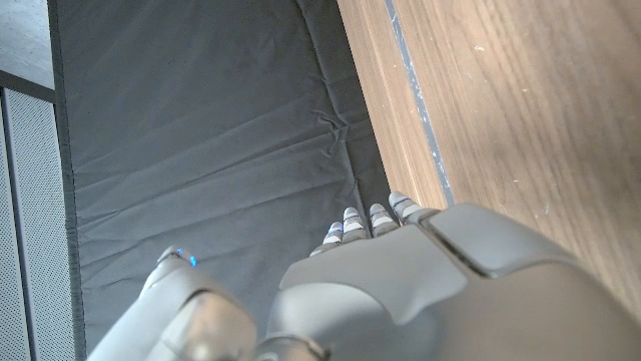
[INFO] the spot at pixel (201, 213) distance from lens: 553 mm
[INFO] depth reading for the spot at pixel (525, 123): 132 mm
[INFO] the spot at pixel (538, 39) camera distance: 113 mm
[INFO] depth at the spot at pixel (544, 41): 111 mm
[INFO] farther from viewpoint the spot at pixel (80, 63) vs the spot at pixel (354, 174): the spot at pixel (80, 63)
